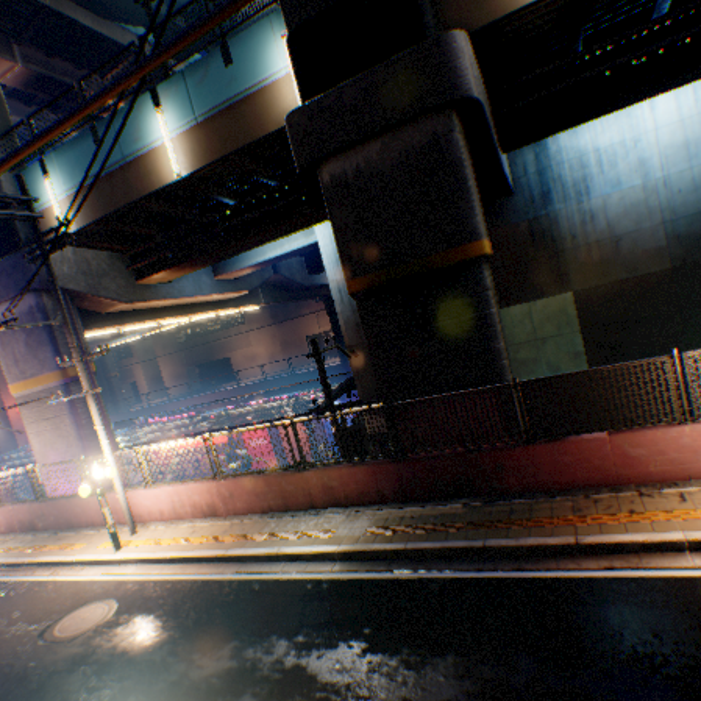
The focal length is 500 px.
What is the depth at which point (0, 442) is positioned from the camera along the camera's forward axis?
4466 cm

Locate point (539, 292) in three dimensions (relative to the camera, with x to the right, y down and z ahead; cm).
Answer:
(699, -210, 1995)

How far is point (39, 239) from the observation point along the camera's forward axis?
41.0ft

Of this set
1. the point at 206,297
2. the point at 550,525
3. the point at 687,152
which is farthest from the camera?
the point at 206,297

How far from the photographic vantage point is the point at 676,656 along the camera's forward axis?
5.61 m

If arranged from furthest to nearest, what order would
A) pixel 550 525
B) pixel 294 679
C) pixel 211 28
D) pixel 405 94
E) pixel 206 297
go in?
pixel 206 297 → pixel 405 94 → pixel 550 525 → pixel 294 679 → pixel 211 28

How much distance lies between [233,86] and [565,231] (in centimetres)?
1266

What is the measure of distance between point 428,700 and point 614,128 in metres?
18.9

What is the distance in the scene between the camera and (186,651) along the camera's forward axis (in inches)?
294

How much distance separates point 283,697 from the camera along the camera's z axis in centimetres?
608

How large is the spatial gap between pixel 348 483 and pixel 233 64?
11.0 metres

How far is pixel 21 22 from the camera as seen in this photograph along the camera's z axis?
89.5 feet

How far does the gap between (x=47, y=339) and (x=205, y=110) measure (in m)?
9.22

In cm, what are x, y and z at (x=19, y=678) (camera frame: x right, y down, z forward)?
(-570, 563, 767)

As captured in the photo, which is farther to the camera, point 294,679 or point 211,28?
point 294,679

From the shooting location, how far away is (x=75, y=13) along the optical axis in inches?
1125

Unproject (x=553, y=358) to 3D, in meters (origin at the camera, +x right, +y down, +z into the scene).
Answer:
(7.63, 0.39, 20.11)

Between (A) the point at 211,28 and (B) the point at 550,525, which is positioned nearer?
(A) the point at 211,28

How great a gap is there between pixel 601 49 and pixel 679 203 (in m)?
7.23

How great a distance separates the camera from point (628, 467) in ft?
30.8

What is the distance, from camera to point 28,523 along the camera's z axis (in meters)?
15.7

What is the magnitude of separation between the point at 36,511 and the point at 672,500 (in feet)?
57.1

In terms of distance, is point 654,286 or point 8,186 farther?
point 654,286
